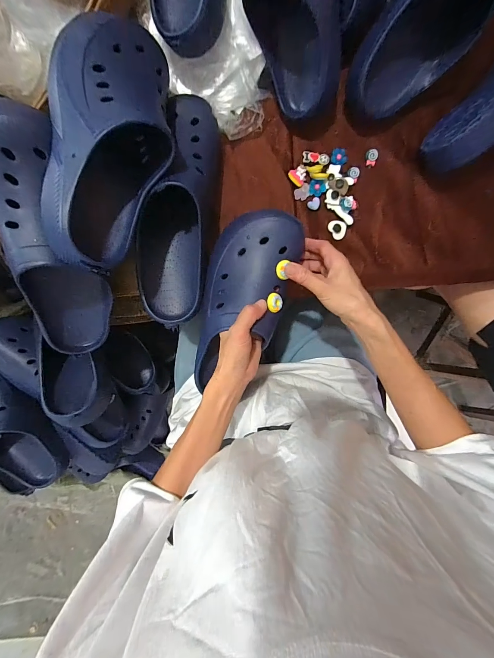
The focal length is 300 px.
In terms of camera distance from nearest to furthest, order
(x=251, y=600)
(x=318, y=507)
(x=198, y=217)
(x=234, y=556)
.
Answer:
(x=251, y=600) < (x=234, y=556) < (x=318, y=507) < (x=198, y=217)

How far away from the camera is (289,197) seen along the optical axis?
0.45 meters

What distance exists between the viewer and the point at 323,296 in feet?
1.22

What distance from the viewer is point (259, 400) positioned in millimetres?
467

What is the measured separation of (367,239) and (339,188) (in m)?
0.09

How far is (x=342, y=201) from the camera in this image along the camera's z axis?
0.45 metres

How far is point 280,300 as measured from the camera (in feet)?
1.25

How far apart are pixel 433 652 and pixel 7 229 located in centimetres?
46.9

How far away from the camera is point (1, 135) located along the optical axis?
28.8 cm

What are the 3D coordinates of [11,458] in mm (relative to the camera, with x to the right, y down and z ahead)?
(-455, 250, 579)

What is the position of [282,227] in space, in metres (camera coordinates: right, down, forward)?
(0.045, -0.128, 0.378)

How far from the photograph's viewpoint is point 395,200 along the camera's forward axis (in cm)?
46.0

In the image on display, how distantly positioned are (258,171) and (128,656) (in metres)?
0.53

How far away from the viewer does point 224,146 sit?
45.1 cm

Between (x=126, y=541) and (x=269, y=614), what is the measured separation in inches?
7.57

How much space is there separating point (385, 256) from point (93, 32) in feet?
1.45

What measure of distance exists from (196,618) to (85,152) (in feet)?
1.25

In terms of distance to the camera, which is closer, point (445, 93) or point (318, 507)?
point (318, 507)

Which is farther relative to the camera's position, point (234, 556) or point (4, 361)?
point (4, 361)

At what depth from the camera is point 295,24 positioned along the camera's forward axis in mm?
373

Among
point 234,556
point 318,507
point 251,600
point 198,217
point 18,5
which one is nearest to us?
point 251,600

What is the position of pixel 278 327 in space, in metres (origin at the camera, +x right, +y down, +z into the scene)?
(0.067, -0.002, 0.637)

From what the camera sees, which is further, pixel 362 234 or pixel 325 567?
pixel 362 234
